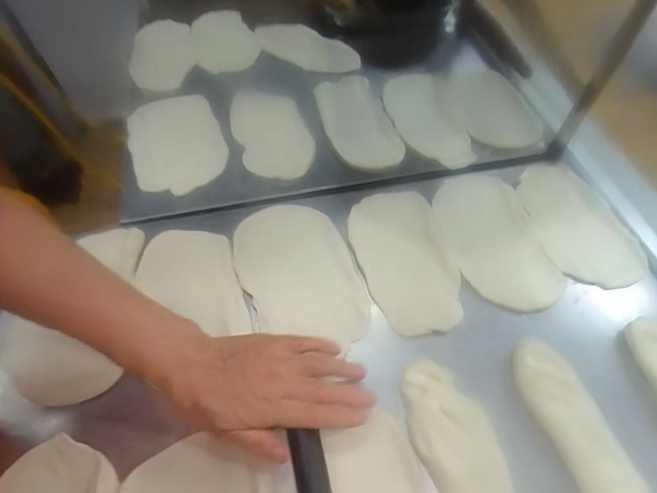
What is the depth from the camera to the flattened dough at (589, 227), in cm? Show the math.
Opposite edges: (526, 167), (628, 287)
Real size across the line of sight ≈ 19.1 cm
Size in pixels = √((628 − 526)² + (287 − 167)²) = 157 px
Focal length ≈ 390 px
Distance = focal length × real size / size in pixels = 390 × 19.1 / 157 = 47.4 cm
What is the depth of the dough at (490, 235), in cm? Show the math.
Opposite edges: (457, 176), (536, 311)
Real size across the line of sight ≈ 18.8 cm
Size in pixels = √((536 − 457)² + (311 − 176)²) = 156 px
Distance = focal length × real size / size in pixels = 390 × 18.8 / 156 = 47.0 cm
